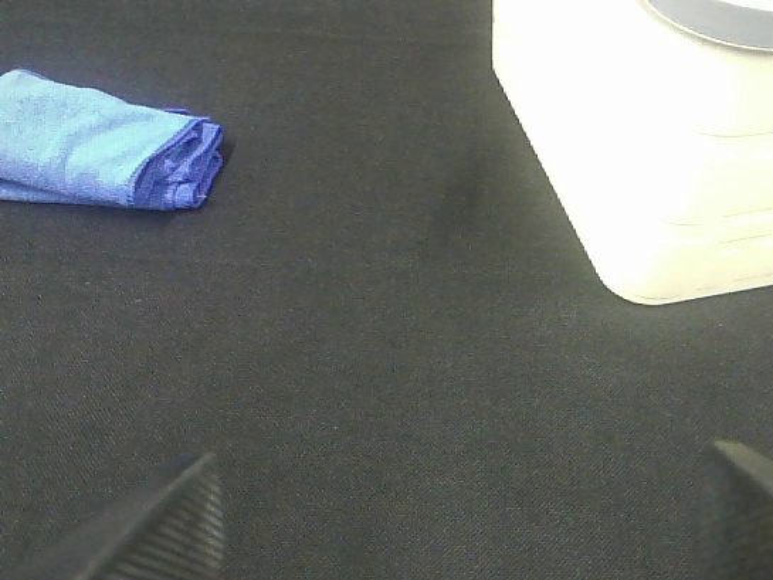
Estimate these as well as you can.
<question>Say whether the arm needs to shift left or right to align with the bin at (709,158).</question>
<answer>Right</answer>
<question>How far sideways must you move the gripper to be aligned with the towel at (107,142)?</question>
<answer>Left 22.1 centimeters</answer>
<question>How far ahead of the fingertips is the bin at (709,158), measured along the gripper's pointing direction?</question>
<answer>About 25.0 centimeters</answer>
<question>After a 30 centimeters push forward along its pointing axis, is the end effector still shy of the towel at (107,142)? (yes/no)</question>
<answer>Yes</answer>
